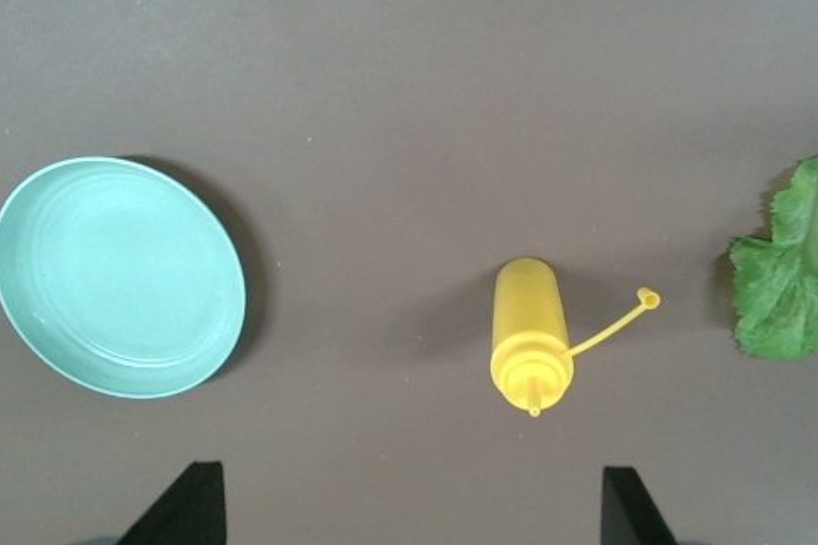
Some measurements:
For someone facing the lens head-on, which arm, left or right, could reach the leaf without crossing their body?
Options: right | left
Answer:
left
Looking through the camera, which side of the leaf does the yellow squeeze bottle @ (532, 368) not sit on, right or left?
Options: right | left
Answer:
right
